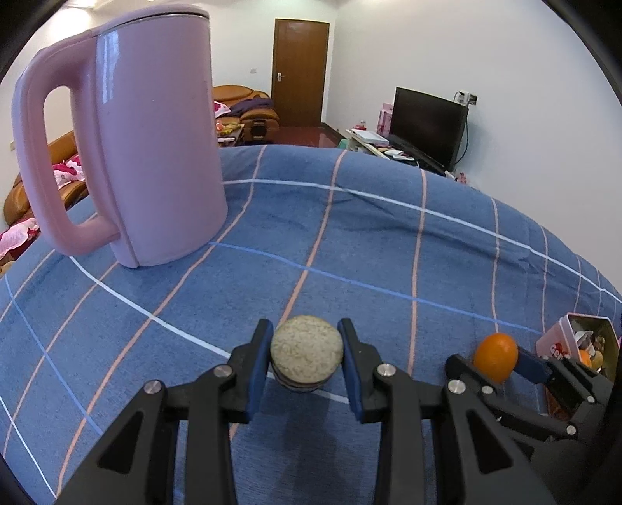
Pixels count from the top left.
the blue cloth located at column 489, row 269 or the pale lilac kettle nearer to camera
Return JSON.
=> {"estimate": "pale lilac kettle"}
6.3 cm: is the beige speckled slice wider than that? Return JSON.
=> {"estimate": false}
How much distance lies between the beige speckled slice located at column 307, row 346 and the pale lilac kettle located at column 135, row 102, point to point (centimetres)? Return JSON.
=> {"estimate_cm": 17.8}
